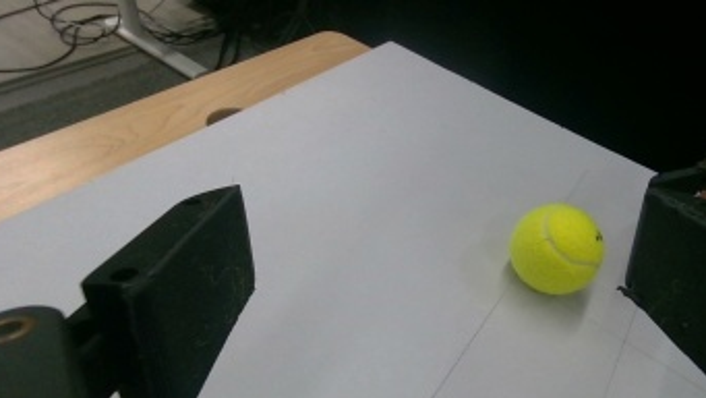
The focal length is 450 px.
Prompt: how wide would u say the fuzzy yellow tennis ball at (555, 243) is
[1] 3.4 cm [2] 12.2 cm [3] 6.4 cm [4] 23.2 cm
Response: 3

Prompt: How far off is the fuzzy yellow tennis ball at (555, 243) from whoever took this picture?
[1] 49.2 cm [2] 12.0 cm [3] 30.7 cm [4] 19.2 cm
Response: 3

